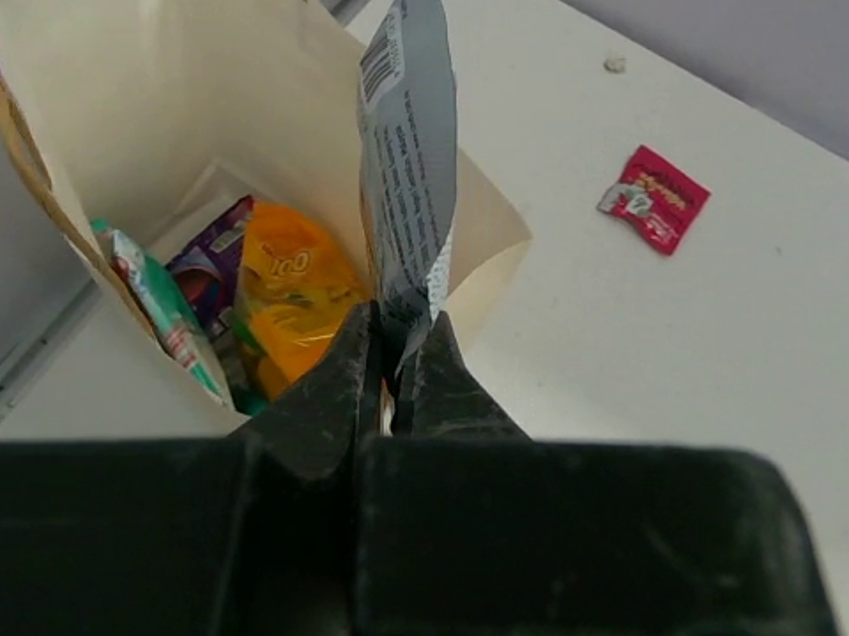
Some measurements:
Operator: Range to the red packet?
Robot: around 69.7 cm
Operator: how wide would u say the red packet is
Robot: around 8.3 cm
